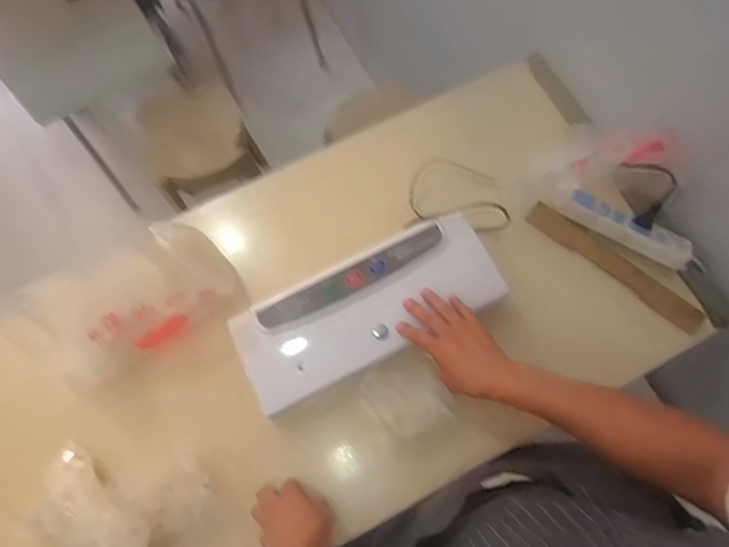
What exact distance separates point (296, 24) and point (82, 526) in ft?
5.66

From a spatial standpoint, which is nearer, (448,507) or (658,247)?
(448,507)

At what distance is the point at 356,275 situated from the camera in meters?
0.68

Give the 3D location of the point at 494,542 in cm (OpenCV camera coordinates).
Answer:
(11.2, 23.1, 42.0)

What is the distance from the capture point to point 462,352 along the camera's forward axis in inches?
23.95

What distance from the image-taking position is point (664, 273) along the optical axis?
28.01 inches

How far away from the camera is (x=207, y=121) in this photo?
1.10 meters

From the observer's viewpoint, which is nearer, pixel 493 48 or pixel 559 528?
pixel 559 528

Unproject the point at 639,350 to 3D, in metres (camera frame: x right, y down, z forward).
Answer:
(0.401, 0.112, 0.712)

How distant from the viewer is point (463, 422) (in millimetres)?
657

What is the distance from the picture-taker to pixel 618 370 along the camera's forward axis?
0.71m

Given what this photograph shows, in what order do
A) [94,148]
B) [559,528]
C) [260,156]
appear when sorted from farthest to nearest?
[260,156], [94,148], [559,528]

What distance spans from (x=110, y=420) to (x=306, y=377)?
0.946 ft

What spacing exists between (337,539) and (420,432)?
0.616 feet

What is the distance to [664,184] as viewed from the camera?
708mm

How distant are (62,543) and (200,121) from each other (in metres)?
0.83

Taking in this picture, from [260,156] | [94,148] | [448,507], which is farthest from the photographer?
[260,156]

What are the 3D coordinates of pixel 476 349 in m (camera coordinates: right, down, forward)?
(0.139, 0.094, 0.603)

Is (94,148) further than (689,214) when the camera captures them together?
Yes

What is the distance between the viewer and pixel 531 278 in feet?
2.44

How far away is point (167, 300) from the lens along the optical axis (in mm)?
625

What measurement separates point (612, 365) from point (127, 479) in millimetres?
698

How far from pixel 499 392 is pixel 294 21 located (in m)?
1.70
